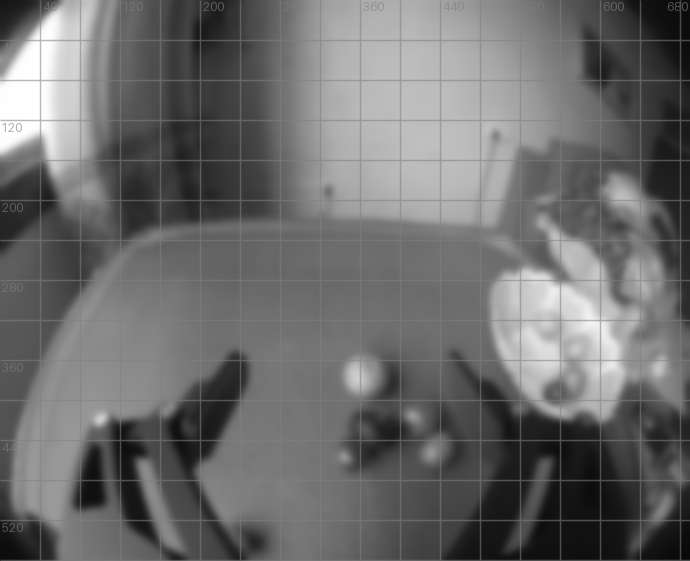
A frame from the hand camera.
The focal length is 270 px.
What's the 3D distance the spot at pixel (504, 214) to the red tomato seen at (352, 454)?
~68.9 inches.
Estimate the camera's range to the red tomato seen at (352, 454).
~6.4 inches.
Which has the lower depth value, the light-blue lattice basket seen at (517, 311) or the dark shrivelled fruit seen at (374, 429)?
The dark shrivelled fruit.
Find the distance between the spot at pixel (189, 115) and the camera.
~27.3 inches.
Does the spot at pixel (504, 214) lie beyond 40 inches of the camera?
Yes.
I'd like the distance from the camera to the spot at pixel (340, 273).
~13.9 inches.
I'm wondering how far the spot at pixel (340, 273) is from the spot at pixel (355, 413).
~8.1 inches.
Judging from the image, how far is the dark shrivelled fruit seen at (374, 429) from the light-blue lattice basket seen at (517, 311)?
~9.8 inches.
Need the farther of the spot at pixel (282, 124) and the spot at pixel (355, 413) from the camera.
The spot at pixel (282, 124).
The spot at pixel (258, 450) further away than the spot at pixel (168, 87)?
No.
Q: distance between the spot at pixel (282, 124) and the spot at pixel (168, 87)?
~24.3 inches.
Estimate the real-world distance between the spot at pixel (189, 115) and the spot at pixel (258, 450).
~40.2 inches.
